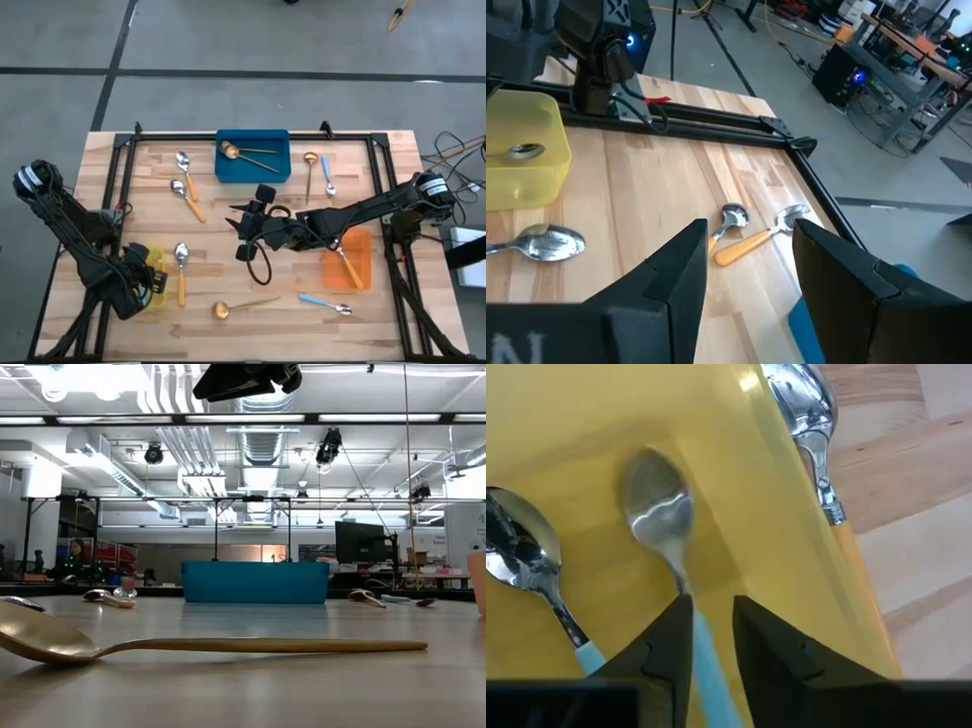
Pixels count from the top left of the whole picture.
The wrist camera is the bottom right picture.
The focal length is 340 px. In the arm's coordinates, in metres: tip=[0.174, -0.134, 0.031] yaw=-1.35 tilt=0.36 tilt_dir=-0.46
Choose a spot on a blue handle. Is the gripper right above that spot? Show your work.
Blue handle: pixel (701, 640)
Where the gripper would land: (685, 586)
Offset right in the image ≈ 0.002 m
Offset up in the image ≈ -0.019 m
Image right, in the arm's axes = (cos(yaw), sin(yaw)) = (cos(-1.35), sin(-1.35)) = (0.219, -0.976)
Image up, in the arm's axes = (-sin(yaw), cos(yaw)) = (0.976, 0.219)
Move = offset right · image right + offset up · image up = 0.002 · (0.219, -0.976) + (-0.019) · (0.976, 0.219) = (-0.018, -0.006) m
Goal = tip + move = (0.174, -0.134) + (-0.018, -0.006) = (0.156, -0.140) m
Distance to move = √((-0.018)² + (-0.006)²) = 0.019 m
Lined up (within 0.02 m)? 0.019 < 0.02, so yes
